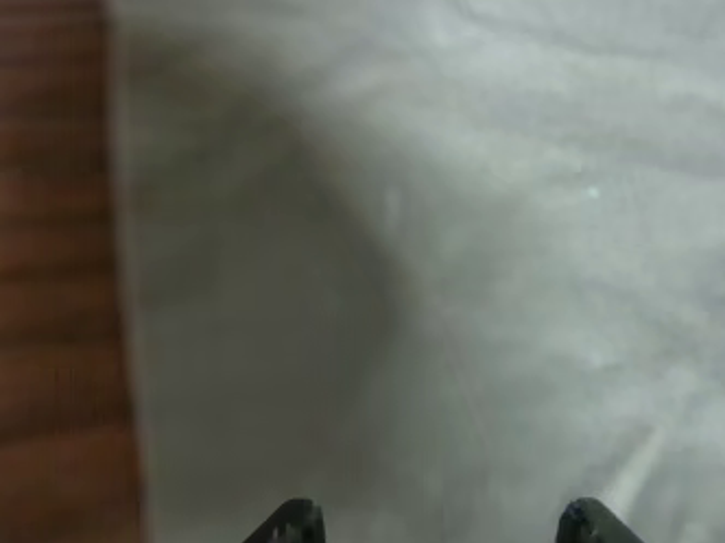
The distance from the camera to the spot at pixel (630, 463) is 146 millimetres.
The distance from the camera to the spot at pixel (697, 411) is 149 millimetres.
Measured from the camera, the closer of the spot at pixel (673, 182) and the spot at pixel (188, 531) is the spot at pixel (188, 531).
